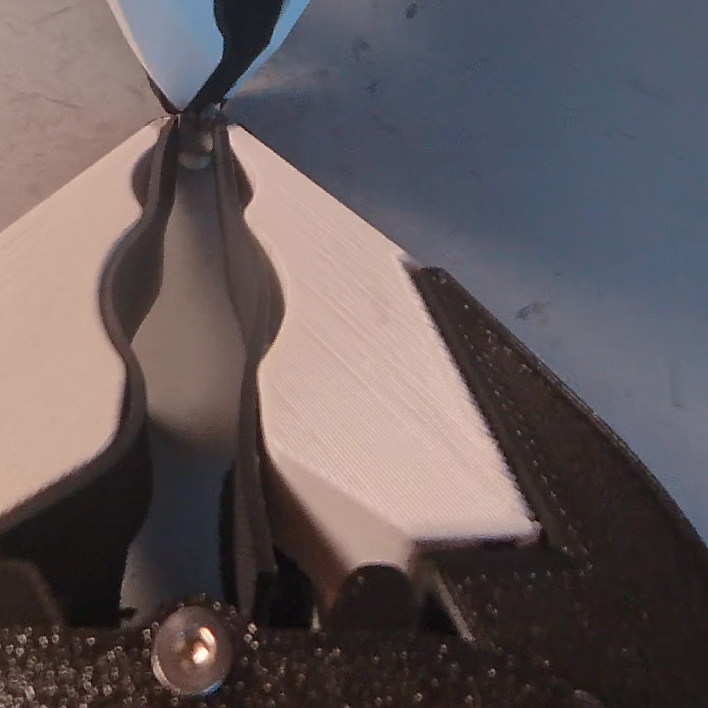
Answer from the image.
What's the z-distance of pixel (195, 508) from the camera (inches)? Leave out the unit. 5.7
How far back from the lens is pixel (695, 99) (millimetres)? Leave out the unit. 174
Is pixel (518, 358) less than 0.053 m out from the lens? no
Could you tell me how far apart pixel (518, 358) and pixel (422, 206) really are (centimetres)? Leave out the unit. 7.5
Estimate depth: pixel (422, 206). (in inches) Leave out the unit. 6.2
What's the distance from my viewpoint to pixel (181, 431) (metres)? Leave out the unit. 0.145
